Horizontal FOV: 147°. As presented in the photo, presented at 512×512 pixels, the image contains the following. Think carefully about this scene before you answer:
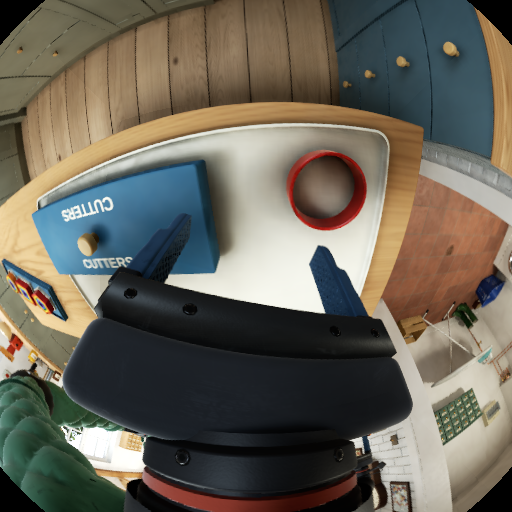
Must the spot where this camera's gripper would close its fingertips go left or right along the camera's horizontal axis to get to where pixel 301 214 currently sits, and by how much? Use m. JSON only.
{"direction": "right", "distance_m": 0.051}

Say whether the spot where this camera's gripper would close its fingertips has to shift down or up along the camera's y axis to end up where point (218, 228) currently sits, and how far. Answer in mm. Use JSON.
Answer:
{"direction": "up", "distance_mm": 21}

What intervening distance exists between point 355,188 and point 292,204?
0.081m

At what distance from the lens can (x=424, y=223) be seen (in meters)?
1.126

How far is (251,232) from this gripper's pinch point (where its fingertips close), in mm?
86

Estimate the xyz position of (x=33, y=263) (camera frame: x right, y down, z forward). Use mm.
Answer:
(-568, 19, 280)

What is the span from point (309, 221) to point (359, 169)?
0.078 meters

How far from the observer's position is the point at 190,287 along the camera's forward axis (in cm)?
28.9

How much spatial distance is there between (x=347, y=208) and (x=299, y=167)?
8.2cm

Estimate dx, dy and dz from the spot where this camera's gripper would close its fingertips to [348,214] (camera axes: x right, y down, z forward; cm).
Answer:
(10.5, -3.5, 5.2)

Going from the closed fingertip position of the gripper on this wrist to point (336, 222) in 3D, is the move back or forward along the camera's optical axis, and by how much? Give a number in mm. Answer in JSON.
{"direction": "forward", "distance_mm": 57}

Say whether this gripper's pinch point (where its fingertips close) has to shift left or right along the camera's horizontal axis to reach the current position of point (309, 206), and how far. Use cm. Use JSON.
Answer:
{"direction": "right", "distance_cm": 6.2}

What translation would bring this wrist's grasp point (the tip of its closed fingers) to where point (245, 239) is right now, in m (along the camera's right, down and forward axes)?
(-0.011, -0.008, 0.090)

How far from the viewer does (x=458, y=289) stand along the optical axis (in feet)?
5.157

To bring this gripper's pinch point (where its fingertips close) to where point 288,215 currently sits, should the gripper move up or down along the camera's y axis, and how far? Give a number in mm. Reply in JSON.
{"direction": "up", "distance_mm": 35}

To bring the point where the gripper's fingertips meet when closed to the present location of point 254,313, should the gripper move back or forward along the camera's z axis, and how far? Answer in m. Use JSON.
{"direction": "back", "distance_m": 0.089}

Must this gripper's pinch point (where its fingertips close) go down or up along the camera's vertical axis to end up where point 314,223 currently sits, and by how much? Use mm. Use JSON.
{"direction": "up", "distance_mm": 24}

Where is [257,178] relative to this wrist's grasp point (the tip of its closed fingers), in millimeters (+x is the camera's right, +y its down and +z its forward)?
(3, -70, 48)

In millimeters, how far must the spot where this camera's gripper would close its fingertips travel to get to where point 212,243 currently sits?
80

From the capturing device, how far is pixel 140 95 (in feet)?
2.333
